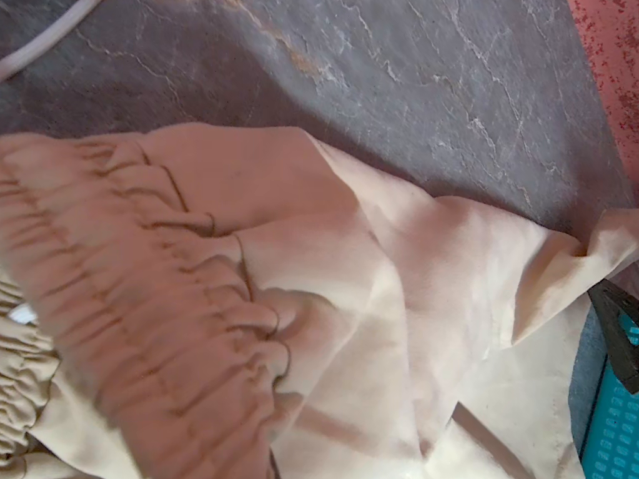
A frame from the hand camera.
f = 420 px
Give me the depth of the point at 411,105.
267 mm
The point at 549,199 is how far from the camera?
408 mm
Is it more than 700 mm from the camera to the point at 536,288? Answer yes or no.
No
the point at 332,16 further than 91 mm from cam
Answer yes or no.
Yes
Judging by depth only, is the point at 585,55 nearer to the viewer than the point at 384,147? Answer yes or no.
No
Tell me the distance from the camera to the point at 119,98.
147 mm
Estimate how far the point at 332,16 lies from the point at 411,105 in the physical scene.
75 mm
